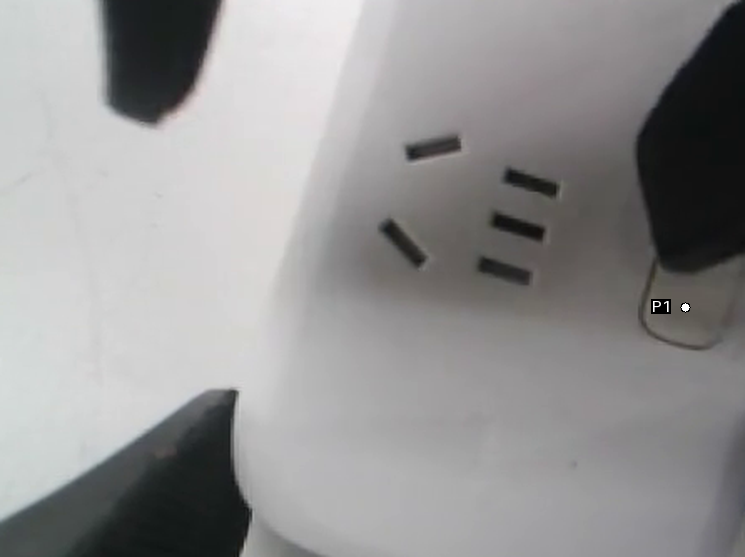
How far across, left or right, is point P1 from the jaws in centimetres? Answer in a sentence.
The arm's lateral step to align the jaws with point P1 is 2.4 cm right.
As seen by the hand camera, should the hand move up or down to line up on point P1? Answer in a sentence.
To be aimed dead at point P1, I should move in my camera view up.
